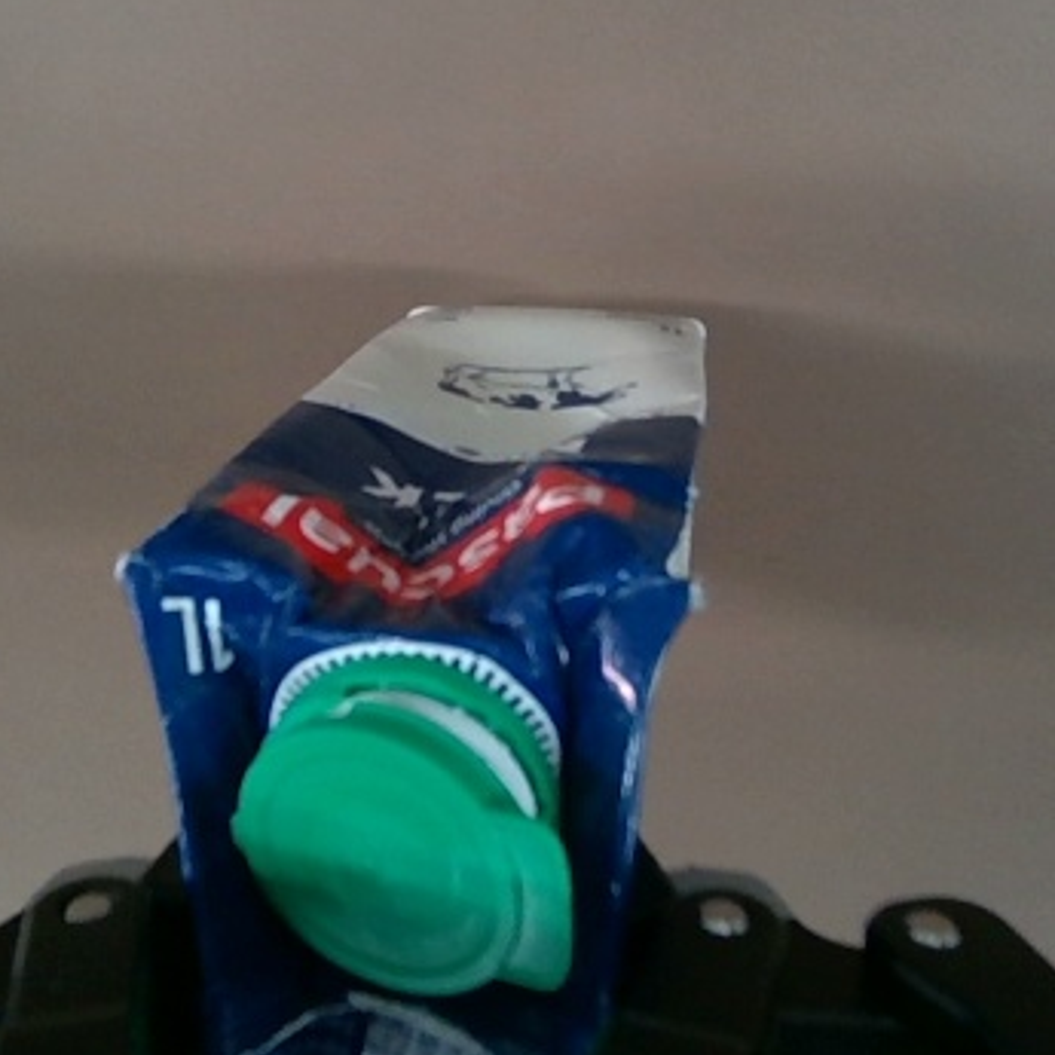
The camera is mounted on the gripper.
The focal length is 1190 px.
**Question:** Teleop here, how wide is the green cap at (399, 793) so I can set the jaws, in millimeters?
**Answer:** 30 mm

